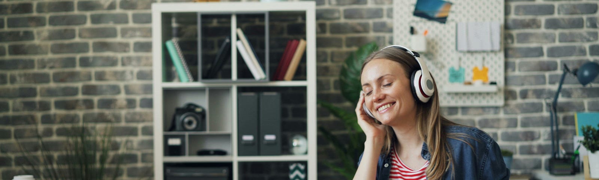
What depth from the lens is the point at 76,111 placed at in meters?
3.08

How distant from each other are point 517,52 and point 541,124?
1.67ft

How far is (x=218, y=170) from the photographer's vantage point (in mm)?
2609

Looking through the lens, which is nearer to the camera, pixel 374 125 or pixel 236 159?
pixel 374 125

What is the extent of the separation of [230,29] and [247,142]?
2.73ft

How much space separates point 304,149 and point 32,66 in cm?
190

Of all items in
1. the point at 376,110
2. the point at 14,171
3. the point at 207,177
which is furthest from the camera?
the point at 14,171

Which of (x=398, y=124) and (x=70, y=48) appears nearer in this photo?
(x=398, y=124)

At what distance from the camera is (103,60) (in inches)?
120

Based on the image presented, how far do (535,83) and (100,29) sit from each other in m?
2.90

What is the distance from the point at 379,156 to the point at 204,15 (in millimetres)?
1514

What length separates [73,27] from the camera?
10.00 ft

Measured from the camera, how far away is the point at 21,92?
10.1 ft

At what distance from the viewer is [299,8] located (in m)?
2.64

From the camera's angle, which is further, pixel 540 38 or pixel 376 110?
pixel 540 38

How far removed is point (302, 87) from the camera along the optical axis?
3059 millimetres

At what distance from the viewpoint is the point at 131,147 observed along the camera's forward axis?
308 centimetres

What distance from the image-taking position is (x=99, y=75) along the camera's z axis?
3.06m

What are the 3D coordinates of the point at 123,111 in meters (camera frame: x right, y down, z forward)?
(-1.17, 0.15, 3.07)

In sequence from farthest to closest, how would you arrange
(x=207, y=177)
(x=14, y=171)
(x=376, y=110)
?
1. (x=14, y=171)
2. (x=207, y=177)
3. (x=376, y=110)

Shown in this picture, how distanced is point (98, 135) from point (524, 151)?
9.30 ft

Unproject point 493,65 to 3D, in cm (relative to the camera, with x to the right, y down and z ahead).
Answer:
(127, -16, 303)

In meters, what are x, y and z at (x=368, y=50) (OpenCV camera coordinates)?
(0.41, -0.23, 2.75)
